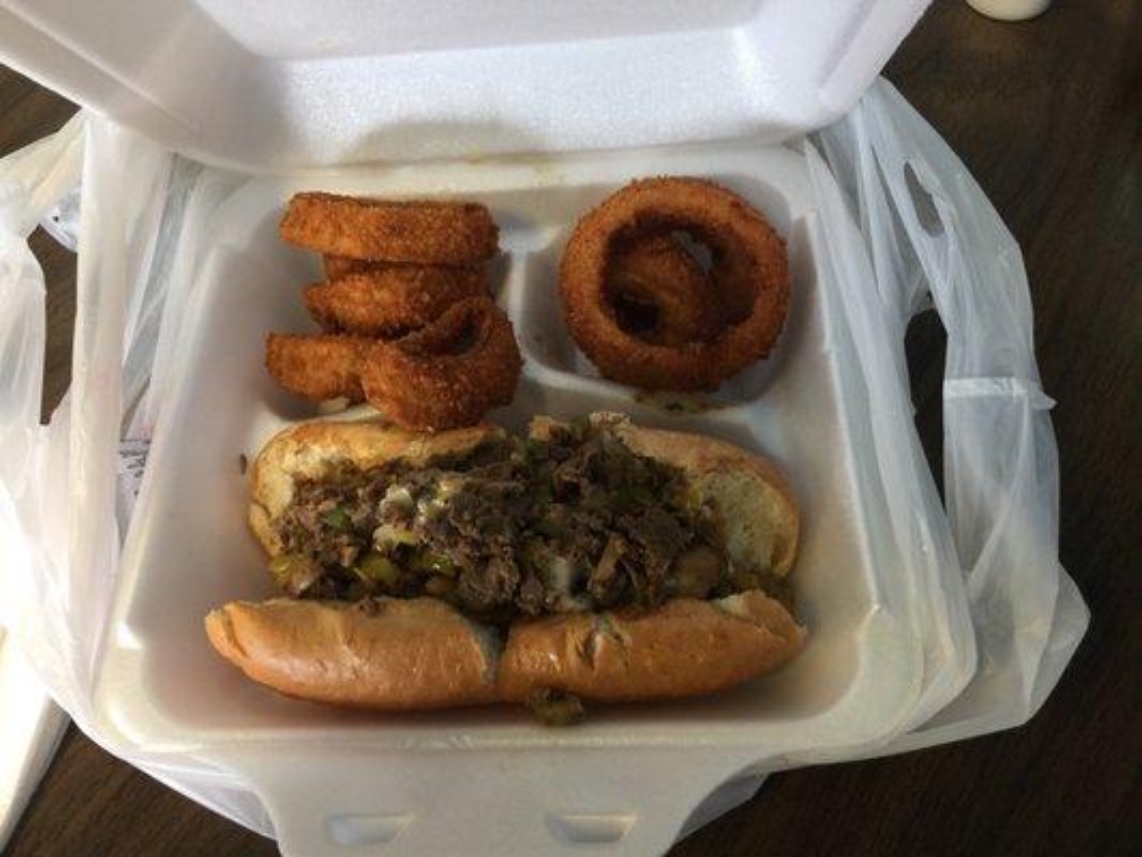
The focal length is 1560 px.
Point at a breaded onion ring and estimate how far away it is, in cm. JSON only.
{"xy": [729, 253], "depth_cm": 55.4}
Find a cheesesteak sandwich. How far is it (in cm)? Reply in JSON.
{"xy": [515, 564], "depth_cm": 46.6}
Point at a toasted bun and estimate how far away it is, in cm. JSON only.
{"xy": [536, 645], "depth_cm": 46.0}
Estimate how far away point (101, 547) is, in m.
0.480
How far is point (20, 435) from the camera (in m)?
0.479
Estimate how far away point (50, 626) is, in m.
0.460
